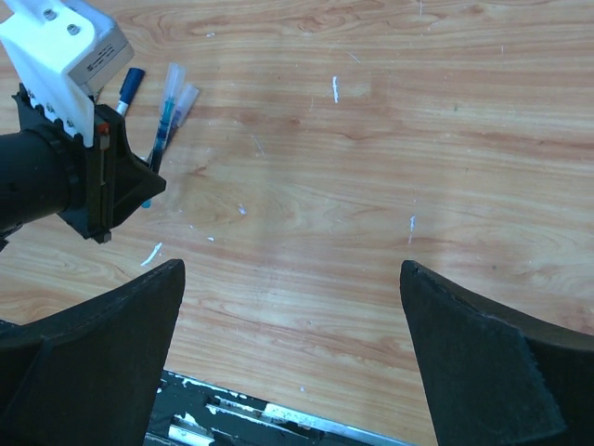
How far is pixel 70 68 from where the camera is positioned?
0.621ft

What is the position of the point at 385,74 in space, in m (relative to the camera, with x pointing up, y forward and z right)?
(0.132, 0.325, 0.082)

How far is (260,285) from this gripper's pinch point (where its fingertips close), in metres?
0.197

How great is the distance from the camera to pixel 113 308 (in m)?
0.094

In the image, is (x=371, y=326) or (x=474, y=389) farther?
(x=371, y=326)

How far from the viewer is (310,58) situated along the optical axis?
34.8cm

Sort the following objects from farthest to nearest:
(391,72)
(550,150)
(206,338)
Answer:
(206,338) → (391,72) → (550,150)

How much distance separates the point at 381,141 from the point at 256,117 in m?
0.126

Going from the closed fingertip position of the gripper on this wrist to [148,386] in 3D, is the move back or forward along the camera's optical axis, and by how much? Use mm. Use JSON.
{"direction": "back", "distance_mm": 35}

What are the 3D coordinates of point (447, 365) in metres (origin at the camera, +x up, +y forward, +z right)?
(-0.042, 0.105, 0.045)

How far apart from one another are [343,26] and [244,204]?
19.5 cm

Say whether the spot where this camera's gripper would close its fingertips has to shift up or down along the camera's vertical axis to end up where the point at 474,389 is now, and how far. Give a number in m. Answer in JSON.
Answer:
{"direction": "down", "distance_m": 0.023}

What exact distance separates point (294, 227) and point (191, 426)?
0.218 metres

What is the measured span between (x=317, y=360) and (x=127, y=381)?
0.790 ft

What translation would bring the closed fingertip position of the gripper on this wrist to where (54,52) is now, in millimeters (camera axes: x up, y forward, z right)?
(109, 40, -121)

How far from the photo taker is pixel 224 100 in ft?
1.217

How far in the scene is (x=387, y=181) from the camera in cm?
31.5

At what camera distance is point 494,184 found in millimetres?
291

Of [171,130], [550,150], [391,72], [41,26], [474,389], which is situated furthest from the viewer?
[171,130]

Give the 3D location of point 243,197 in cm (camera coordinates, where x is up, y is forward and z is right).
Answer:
(2.3, 35.3, -5.0)

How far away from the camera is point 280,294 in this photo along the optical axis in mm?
333

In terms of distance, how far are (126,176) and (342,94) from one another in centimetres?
20.4

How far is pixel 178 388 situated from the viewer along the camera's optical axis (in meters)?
0.354

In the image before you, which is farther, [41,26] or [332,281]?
[332,281]

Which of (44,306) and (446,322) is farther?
(44,306)

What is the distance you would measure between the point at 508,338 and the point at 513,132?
0.270 m

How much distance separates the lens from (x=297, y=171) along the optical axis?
1.117ft
